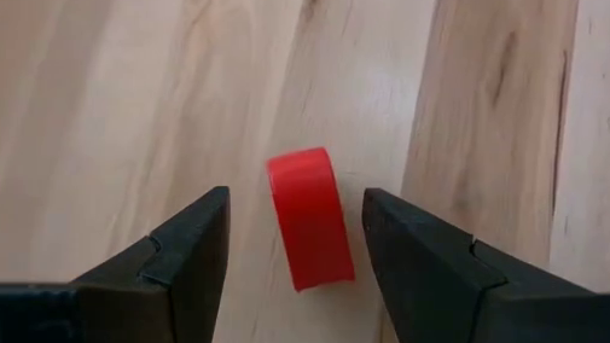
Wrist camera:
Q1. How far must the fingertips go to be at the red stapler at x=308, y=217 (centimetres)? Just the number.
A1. 0.7

